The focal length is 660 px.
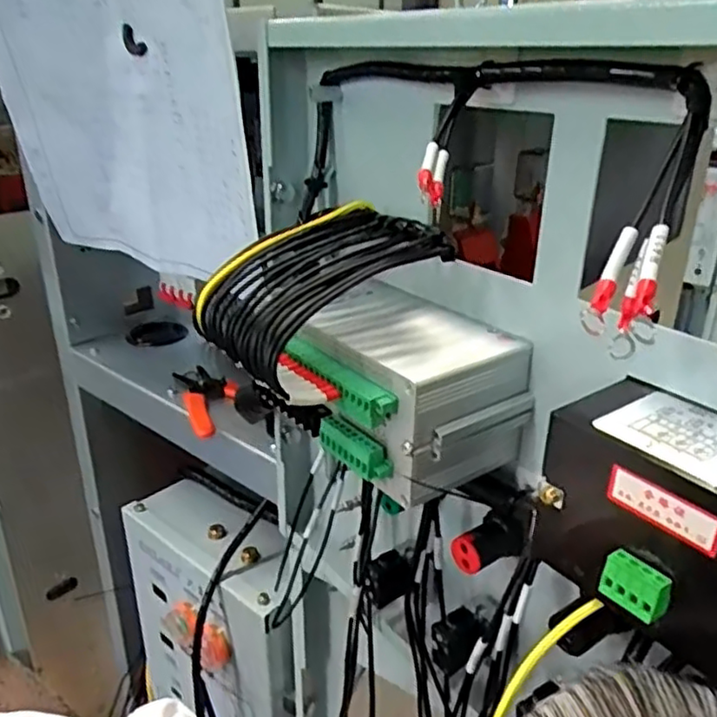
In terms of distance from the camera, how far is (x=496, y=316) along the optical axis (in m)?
0.341

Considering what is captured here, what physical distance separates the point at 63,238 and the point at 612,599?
2.253ft

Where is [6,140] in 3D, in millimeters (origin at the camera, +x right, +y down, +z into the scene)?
(-706, -438, 1327)

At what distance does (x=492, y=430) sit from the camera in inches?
12.72

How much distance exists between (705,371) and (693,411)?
16mm

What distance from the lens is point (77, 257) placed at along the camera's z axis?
767 millimetres

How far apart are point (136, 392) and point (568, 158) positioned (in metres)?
0.592

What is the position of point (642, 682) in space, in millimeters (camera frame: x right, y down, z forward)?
(100, 114, 233)

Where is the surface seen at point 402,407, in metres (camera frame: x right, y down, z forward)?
(0.020, 0.022, 0.298)

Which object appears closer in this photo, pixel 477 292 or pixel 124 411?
pixel 477 292

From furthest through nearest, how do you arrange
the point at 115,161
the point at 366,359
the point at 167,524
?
the point at 167,524 → the point at 115,161 → the point at 366,359

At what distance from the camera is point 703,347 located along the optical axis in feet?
0.835

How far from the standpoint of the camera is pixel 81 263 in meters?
0.777

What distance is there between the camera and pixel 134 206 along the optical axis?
72.2 centimetres

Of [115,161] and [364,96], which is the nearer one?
[364,96]

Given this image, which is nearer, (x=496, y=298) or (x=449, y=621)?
(x=496, y=298)

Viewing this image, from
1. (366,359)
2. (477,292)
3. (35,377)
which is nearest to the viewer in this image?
(366,359)

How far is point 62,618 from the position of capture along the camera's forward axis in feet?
5.051

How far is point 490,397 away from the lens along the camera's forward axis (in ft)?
1.038

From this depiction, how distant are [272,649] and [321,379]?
44.2cm

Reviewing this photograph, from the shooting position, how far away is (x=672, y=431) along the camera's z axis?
246 mm

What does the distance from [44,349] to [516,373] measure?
1202mm

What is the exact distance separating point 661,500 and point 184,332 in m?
0.714
